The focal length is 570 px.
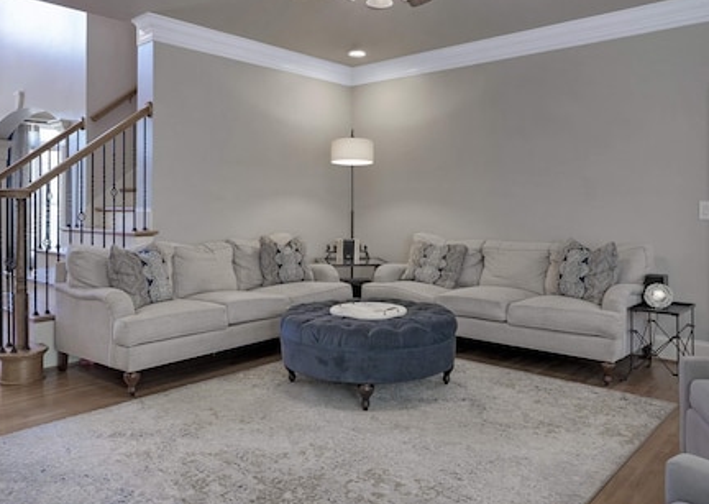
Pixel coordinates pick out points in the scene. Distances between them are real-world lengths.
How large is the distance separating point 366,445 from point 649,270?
2.76 meters

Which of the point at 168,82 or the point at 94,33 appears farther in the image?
the point at 94,33

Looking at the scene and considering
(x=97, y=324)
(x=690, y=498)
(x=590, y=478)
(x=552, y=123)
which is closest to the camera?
(x=690, y=498)

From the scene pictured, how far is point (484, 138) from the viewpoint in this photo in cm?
538

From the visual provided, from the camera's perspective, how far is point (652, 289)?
394 centimetres

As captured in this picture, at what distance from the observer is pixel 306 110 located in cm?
608

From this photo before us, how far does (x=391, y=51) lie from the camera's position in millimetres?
5664

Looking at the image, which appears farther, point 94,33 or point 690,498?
point 94,33

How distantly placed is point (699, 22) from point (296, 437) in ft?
13.4

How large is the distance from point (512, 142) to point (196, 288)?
3070mm

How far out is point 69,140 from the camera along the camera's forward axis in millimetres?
6530

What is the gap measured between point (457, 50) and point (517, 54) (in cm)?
65

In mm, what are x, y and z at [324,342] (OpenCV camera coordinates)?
(-171, 543, 3468)

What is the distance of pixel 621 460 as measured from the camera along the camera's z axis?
2.59 m

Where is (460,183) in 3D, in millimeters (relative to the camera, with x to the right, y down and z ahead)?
(1070, -692, 5588)

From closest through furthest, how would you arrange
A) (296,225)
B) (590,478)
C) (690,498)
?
(690,498), (590,478), (296,225)

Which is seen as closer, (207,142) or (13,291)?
(13,291)

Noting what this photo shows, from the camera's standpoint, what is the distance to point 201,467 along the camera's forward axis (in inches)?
107

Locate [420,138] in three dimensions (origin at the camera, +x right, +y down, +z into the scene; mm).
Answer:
(710, -1192, 5899)

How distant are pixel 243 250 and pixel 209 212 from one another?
0.51 meters

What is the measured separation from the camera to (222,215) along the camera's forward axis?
215 inches

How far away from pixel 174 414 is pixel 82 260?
1419 millimetres

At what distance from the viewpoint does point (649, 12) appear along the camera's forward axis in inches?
165
